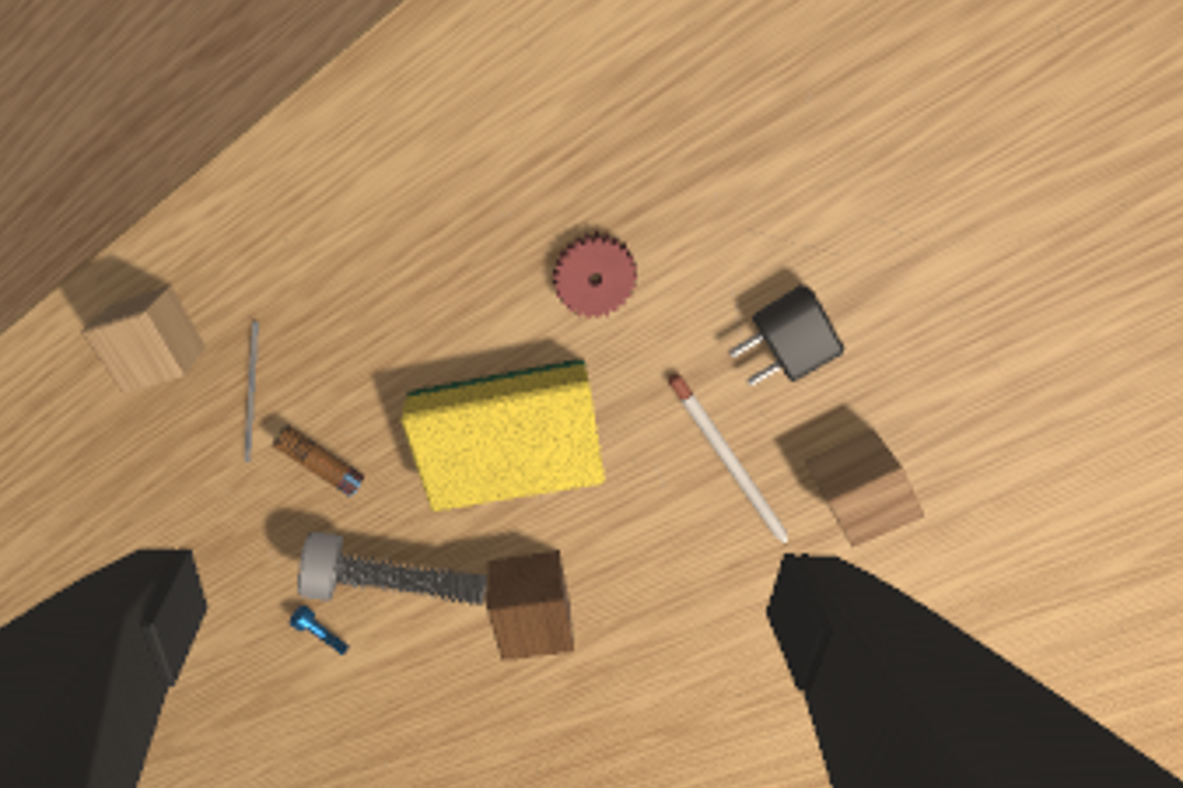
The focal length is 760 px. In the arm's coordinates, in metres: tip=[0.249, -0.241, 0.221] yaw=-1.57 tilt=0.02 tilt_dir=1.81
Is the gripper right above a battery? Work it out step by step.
Battery: at (316, 460)
Going straight down, the gripper lands at: (499, 209)
Offset right in the image ≈ -0.095 m
Offset up in the image ≈ -0.127 m
Image right, in the arm's axes = (cos(yaw), sin(yaw)) = (cos(-1.57), sin(-1.57)) = (0.001, -1.000)
Image up, in the arm's axes = (-sin(yaw), cos(yaw)) = (1.000, 0.001)
Move = offset right · image right + offset up · image up = -0.095 · (0.001, -1.000) + (-0.127) · (1.000, 0.001) = (-0.127, 0.095) m
Goal = tip + move = (0.249, -0.241) + (-0.127, 0.095) = (0.122, -0.146) m
Distance to move = √((-0.127)² + 0.095²) = 0.159 m
Lined up (within 0.02 m)? 0.159 ≥ 0.02, so no
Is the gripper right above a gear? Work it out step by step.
Gear: at (586, 264)
Going straight down, the gripper lands at: (499, 209)
Offset right in the image ≈ 0.039 m
Offset up in the image ≈ -0.021 m
Image right, in the arm's axes = (cos(yaw), sin(yaw)) = (cos(-1.57), sin(-1.57)) = (0.001, -1.000)
Image up, in the arm's axes = (-sin(yaw), cos(yaw)) = (1.000, 0.001)
Move = offset right · image right + offset up · image up = 0.039 · (0.001, -1.000) + (-0.021) · (1.000, 0.001) = (-0.021, -0.039) m
Goal = tip + move = (0.249, -0.241) + (-0.021, -0.039) = (0.228, -0.280) m
Distance to move = √((-0.021)² + (-0.039)²) = 0.044 m
Lined up (within 0.02 m)? 0.044 ≥ 0.02, so no
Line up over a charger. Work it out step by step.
Charger: at (792, 334)
Going straight down, the gripper lands at: (499, 209)
Offset right in the image ≈ 0.135 m
Offset up in the image ≈ -0.048 m
Image right, in the arm's axes = (cos(yaw), sin(yaw)) = (cos(-1.57), sin(-1.57)) = (0.001, -1.000)
Image up, in the arm's axes = (-sin(yaw), cos(yaw)) = (1.000, 0.001)
Move = offset right · image right + offset up · image up = 0.135 · (0.001, -1.000) + (-0.048) · (1.000, 0.001) = (-0.048, -0.135) m
Goal = tip + move = (0.249, -0.241) + (-0.048, -0.135) = (0.201, -0.376) m
Distance to move = √((-0.048)² + (-0.135)²) = 0.143 m
Lined up to begin with (within 0.02 m)? 0.143 ≥ 0.02, so no
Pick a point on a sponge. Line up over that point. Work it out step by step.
Sponge: at (505, 436)
Going straight down, the gripper lands at: (499, 209)
Offset right in the image ≈ 0.005 m
Offset up in the image ≈ -0.101 m
Image right, in the arm's axes = (cos(yaw), sin(yaw)) = (cos(-1.57), sin(-1.57)) = (0.001, -1.000)
Image up, in the arm's axes = (-sin(yaw), cos(yaw)) = (1.000, 0.001)
Move = offset right · image right + offset up · image up = 0.005 · (0.001, -1.000) + (-0.101) · (1.000, 0.001) = (-0.101, -0.005) m
Goal = tip + move = (0.249, -0.241) + (-0.101, -0.005) = (0.148, -0.246) m
Distance to move = √((-0.101)² + (-0.005)²) = 0.101 m
Lined up to begin with (within 0.02 m)? 0.101 ≥ 0.02, so no
